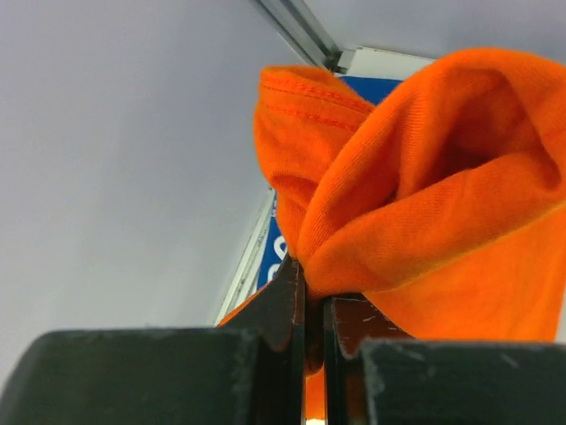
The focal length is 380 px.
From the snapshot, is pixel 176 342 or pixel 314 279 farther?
pixel 314 279

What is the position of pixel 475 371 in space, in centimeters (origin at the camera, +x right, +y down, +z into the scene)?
(1.6, 1.3, 3.0)

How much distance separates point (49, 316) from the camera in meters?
0.33

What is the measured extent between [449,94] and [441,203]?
0.03 m

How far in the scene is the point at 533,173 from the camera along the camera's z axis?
3.39 inches

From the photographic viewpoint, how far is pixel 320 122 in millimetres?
118

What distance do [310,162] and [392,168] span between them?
0.089 feet

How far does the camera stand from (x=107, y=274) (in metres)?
0.35

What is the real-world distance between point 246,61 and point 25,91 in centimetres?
19.5

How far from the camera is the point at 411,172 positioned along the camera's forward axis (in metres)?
0.10

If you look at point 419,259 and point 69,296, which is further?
point 69,296

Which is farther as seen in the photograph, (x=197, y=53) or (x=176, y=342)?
(x=197, y=53)

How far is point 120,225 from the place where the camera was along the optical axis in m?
0.34

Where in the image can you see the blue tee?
(274, 255)

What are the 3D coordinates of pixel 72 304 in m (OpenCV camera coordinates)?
(-0.179, 0.078, 0.339)

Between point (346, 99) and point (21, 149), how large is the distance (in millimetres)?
243

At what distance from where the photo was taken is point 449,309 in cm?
16.9

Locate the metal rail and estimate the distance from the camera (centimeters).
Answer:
[292,25], 40.1 centimeters

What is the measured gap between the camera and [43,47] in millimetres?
253

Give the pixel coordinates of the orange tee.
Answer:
(456, 196)
